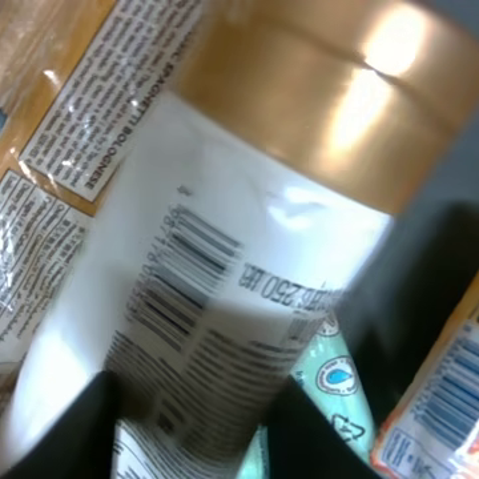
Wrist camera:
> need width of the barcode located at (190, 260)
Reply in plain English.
The barcode located at (190, 260) measures 1.3 cm across.
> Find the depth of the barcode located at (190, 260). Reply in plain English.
The barcode located at (190, 260) has a depth from the camera of 7.4 cm.
